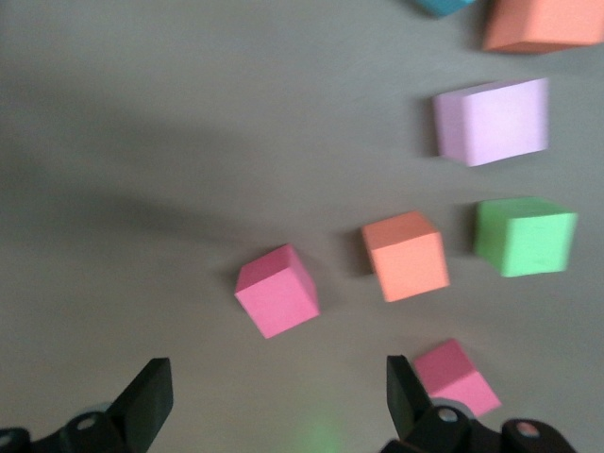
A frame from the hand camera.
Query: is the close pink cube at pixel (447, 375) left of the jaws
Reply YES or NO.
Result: NO
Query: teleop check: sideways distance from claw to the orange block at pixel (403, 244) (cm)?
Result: 10.2 centimetres right
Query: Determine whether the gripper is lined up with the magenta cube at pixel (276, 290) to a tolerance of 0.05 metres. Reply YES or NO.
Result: YES
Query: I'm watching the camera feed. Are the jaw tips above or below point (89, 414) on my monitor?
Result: above
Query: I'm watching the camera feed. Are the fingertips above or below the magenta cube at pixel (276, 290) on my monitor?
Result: below
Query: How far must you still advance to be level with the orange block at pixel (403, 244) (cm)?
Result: 16.8 centimetres
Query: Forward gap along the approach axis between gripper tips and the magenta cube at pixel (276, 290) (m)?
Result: 0.173 metres
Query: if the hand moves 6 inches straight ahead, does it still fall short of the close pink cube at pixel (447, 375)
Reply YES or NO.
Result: YES
